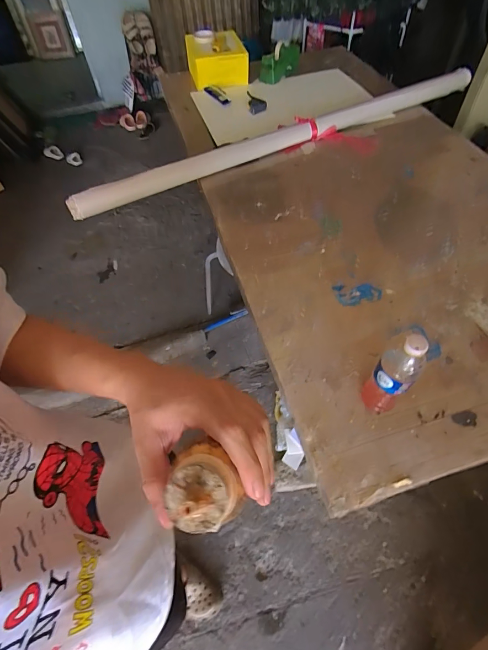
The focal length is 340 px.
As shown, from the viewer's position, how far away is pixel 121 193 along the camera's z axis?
3.162 feet

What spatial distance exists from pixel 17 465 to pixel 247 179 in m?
0.97

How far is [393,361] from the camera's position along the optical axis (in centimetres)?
53.7

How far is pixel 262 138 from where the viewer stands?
1.10 m

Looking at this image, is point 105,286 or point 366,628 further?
point 105,286

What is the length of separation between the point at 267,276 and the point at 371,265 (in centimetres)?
25.2

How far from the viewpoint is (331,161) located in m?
1.09

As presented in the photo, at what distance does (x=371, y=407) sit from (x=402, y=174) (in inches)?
30.73

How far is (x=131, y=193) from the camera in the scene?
0.98 metres

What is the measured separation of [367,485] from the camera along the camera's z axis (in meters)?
0.56

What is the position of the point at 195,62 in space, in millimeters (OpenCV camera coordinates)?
(-183, -996, 1300)

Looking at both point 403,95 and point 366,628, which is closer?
point 366,628

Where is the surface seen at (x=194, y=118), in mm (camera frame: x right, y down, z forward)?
(-202, -845, 1403)

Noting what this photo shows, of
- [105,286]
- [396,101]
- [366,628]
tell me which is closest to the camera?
[366,628]

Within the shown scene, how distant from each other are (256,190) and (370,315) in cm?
49.7

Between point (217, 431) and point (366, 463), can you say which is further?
point (366, 463)

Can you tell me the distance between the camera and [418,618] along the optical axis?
1.04 metres

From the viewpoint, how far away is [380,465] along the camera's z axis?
581 mm

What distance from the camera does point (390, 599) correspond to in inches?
41.80

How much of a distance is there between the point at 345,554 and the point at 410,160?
1297 millimetres

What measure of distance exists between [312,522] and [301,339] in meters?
0.81

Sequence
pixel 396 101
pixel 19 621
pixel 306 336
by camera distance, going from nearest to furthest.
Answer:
pixel 19 621 < pixel 306 336 < pixel 396 101

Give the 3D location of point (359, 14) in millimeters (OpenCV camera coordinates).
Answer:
(677, -1828, 2015)
